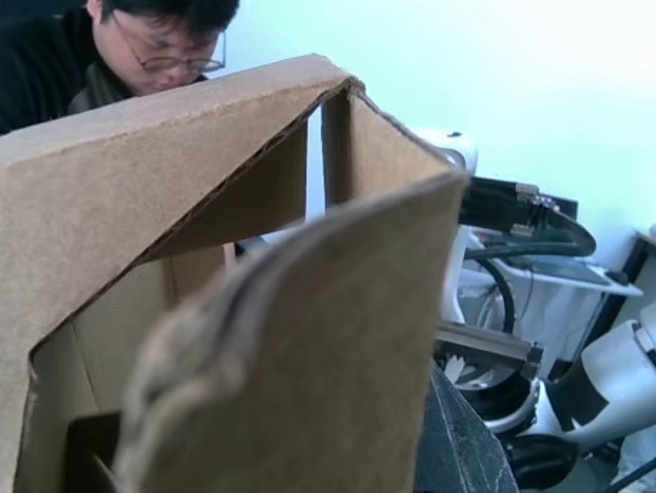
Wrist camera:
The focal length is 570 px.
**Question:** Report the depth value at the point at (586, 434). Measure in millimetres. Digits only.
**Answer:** 377

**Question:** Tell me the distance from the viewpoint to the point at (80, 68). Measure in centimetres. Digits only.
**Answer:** 84.0

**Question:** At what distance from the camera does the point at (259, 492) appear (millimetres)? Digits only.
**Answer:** 62

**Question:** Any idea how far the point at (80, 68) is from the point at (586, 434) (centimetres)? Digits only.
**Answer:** 81.8

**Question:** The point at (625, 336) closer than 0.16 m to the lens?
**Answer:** No.

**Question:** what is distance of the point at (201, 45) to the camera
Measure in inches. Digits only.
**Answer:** 30.7

